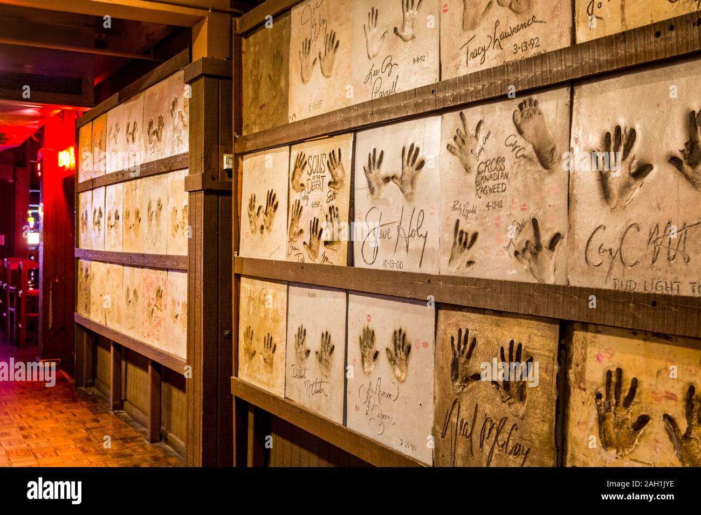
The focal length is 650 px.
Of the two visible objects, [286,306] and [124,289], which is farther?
[124,289]

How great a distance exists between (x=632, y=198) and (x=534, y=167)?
1.08 feet

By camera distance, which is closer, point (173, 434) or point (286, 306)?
point (286, 306)

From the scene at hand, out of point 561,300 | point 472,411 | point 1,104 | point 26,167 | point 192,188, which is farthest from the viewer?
point 26,167

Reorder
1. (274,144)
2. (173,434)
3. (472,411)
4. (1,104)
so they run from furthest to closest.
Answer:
(1,104)
(173,434)
(274,144)
(472,411)

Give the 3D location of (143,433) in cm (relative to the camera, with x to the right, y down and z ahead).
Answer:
(-168, 143, 524)

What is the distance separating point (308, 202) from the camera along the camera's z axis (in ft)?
9.82

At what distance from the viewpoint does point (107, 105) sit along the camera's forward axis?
5895 mm

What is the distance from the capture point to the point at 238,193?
3.63 meters

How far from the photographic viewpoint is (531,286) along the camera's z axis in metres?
1.85

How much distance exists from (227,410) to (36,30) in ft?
11.8

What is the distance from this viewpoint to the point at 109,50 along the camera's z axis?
5551 mm

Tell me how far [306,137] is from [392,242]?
80 cm

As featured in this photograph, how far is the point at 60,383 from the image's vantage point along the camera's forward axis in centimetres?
714

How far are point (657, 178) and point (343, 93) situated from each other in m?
1.53

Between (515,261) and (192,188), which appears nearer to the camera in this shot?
(515,261)

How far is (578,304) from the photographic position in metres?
1.71

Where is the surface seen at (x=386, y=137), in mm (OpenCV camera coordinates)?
(138, -463, 2500)

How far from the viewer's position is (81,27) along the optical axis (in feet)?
17.9

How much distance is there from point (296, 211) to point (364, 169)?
1.89 feet

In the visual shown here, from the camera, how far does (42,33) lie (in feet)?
17.3

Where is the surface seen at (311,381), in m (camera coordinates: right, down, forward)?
(-0.18, 0.57, 2.97)

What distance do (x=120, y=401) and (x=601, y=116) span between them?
5.43 metres
